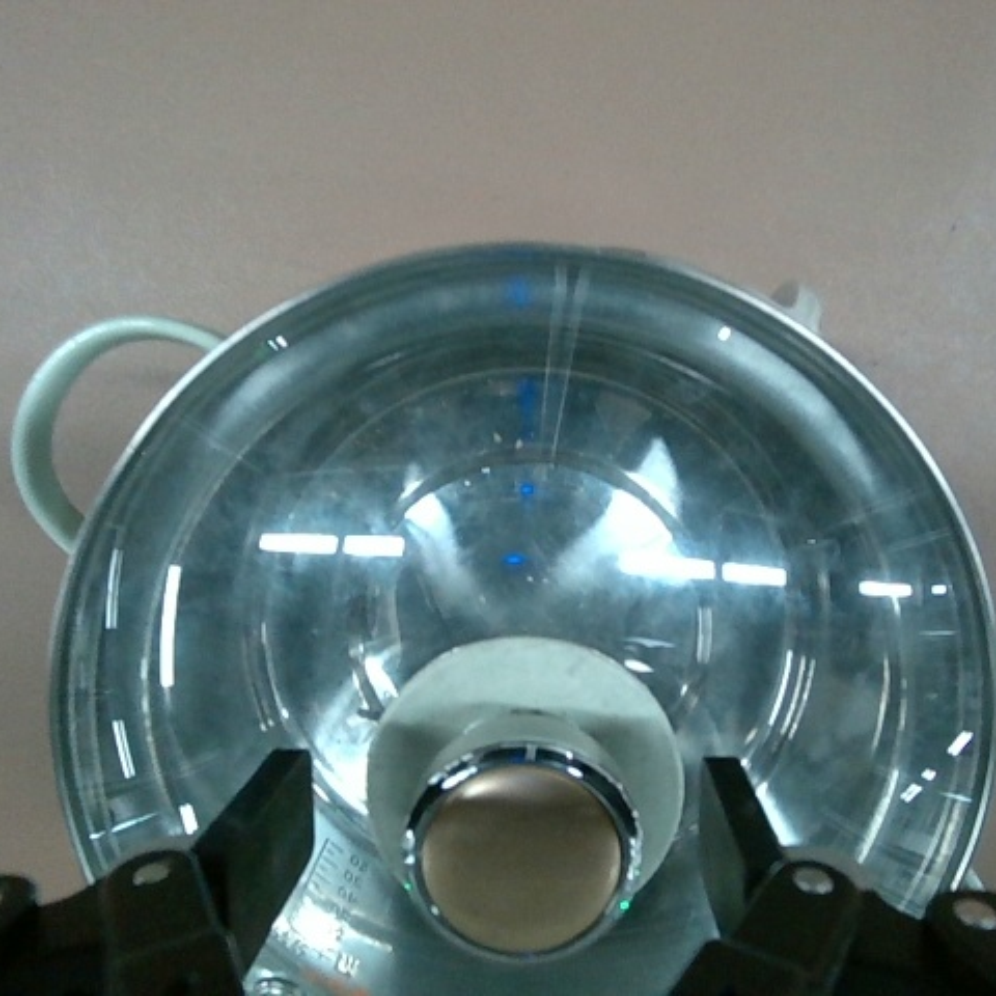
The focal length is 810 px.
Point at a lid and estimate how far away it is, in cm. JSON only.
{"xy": [357, 550], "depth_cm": 26.2}
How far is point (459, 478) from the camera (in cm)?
27.0
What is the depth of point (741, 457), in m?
0.24
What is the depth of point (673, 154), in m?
0.32
